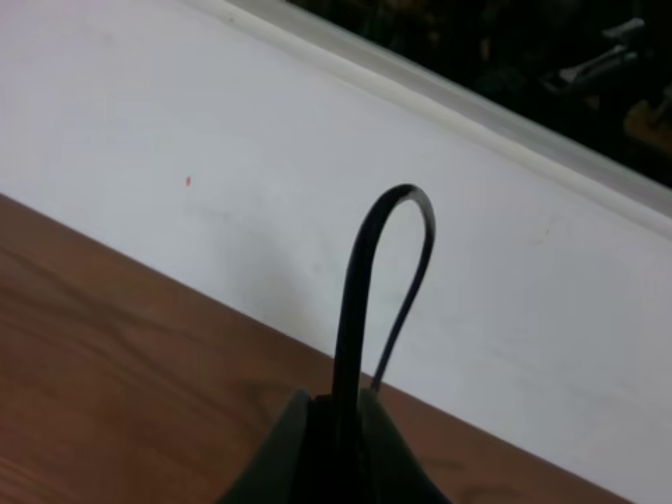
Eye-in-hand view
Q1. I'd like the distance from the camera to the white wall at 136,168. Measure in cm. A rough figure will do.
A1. Maybe 54cm.

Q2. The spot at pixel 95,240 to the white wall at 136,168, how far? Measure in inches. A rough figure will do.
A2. Straight line: 6in.

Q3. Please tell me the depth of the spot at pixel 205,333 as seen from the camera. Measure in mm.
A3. It's about 584mm away.

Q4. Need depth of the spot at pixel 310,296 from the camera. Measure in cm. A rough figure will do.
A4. 58cm.

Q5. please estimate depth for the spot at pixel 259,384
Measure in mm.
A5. 561mm from the camera.

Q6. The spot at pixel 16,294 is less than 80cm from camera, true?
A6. Yes.

